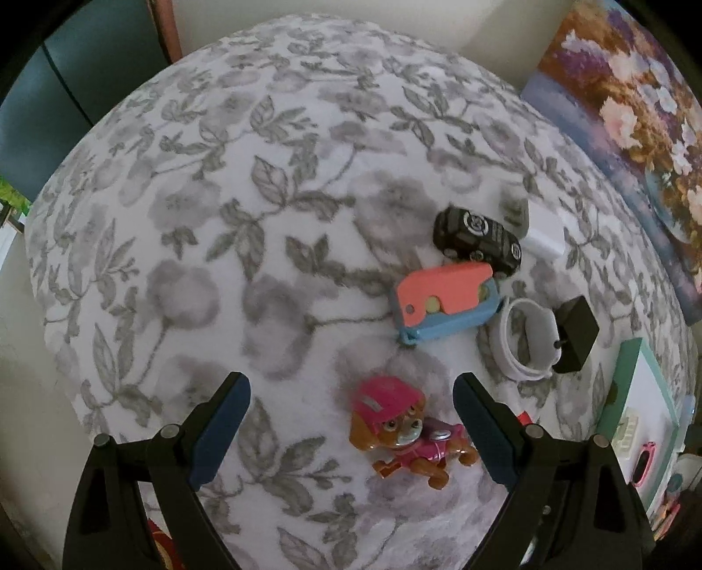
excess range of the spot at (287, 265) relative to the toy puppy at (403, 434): 2.1 inches
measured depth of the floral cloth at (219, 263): 6.6 inches
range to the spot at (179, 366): 5.9 inches
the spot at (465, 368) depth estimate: 6.4 inches
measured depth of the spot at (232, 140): 7.8 inches
